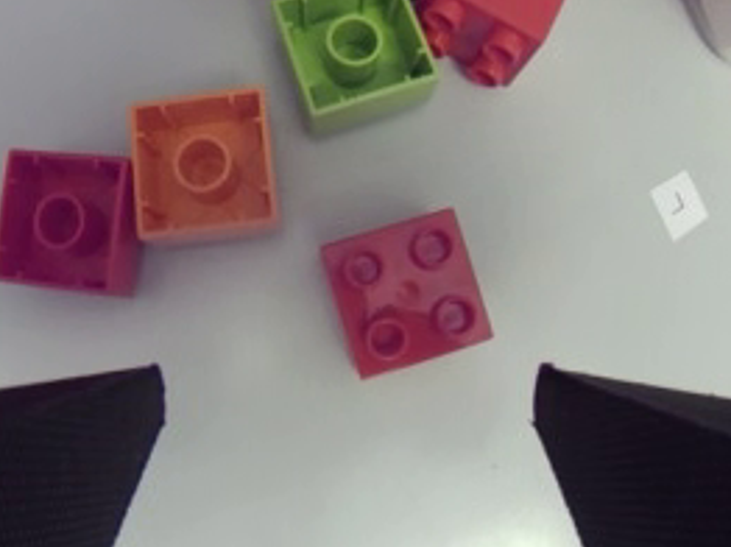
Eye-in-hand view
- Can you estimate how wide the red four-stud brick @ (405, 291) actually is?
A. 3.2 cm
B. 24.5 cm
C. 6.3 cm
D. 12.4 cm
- A. 3.2 cm
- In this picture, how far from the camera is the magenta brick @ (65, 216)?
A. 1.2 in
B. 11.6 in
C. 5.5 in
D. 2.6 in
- C. 5.5 in
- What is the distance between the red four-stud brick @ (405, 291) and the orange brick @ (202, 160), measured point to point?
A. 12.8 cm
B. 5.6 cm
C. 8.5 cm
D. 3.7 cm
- B. 5.6 cm
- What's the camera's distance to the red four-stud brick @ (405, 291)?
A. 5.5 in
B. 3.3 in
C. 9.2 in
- A. 5.5 in
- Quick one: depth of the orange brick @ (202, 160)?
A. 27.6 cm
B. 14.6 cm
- B. 14.6 cm
